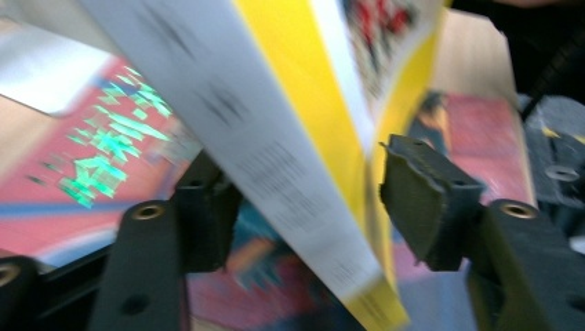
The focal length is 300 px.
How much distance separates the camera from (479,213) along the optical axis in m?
0.071

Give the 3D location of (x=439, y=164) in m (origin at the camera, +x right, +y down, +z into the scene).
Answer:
(0.039, 0.000, 0.079)

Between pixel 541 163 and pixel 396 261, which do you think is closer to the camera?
pixel 396 261

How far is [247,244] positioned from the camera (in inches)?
6.86

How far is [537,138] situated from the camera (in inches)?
44.51

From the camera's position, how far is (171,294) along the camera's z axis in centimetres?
5.2

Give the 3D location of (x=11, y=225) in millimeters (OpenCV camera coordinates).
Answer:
(-164, 35, 174)

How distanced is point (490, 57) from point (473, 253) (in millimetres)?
349

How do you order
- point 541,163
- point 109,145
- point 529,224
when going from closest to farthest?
1. point 529,224
2. point 109,145
3. point 541,163

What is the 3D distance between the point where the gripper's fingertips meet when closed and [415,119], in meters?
0.117

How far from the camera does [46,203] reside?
0.603 ft

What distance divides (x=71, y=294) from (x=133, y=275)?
0.022 metres

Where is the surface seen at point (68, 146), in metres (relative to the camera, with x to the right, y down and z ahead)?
(-0.160, -0.013, 0.212)

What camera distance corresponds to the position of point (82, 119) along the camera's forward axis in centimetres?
22.9

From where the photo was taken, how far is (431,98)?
0.665 feet

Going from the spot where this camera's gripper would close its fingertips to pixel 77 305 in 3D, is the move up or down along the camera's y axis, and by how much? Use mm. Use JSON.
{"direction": "down", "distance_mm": 28}

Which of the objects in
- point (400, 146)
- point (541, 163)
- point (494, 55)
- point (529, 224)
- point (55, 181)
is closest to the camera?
point (529, 224)

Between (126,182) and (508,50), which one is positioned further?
(508,50)

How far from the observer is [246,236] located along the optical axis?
6.97 inches

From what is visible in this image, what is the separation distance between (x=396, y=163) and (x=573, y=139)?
1.428 meters

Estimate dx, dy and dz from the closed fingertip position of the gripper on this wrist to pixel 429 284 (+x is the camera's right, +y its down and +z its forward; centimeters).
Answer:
(6.8, 6.5, 5.7)

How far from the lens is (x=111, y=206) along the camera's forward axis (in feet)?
0.611

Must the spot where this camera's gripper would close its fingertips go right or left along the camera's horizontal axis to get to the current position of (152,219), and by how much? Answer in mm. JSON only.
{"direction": "left", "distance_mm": 43}

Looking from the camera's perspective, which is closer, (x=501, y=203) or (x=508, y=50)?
(x=501, y=203)

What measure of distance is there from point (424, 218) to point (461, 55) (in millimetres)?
325

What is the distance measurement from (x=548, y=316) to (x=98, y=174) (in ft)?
0.753

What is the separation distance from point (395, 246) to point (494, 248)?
12.6 cm
